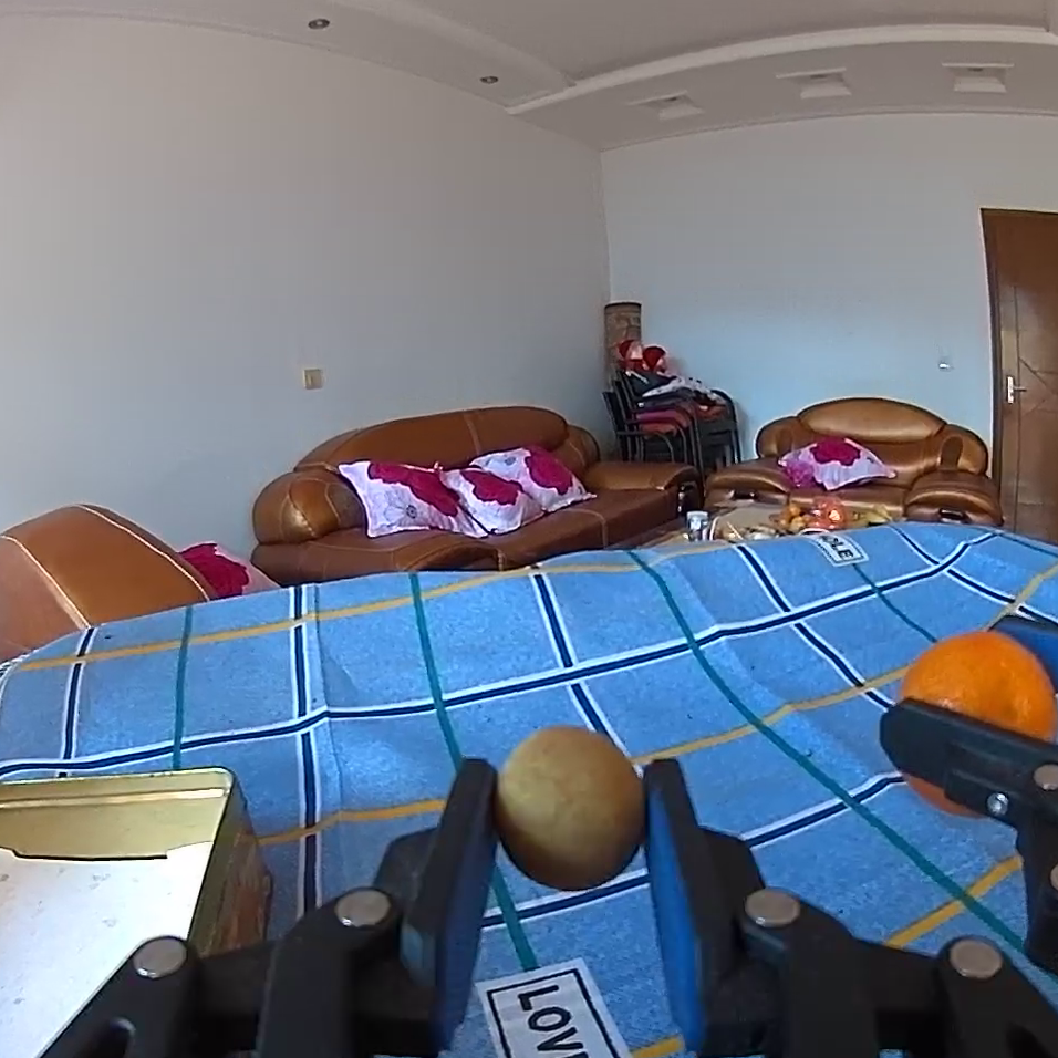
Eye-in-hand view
Would the small tan round fruit at 568,820 be too wide to fit between fingers spread 0.06 m apart? Return a boolean.
false
In comparison to the blue checked cloth at 698,650, how is the small tan round fruit at 568,820 placed relative to the camera: farther or closer?
closer
Which way should someone move the blue checked cloth at 698,650 so it appears centred left-to-right in the photo, with the camera unchanged?
left
